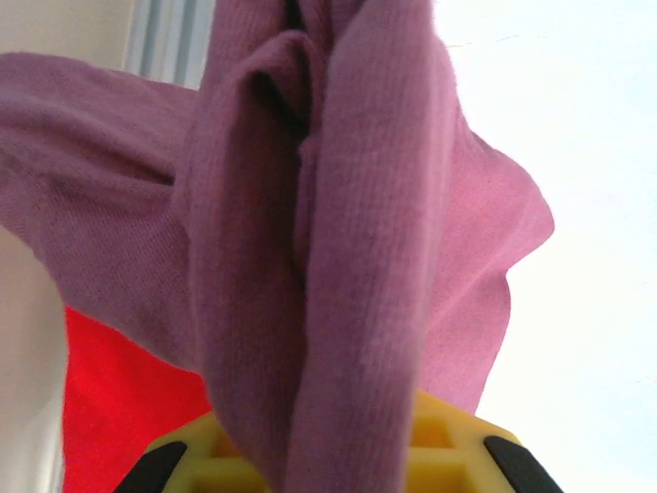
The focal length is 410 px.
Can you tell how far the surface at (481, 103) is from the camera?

Approximately 31.9 cm

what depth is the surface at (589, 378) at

Approximately 30.9 cm

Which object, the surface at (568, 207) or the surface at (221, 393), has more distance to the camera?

The surface at (568, 207)

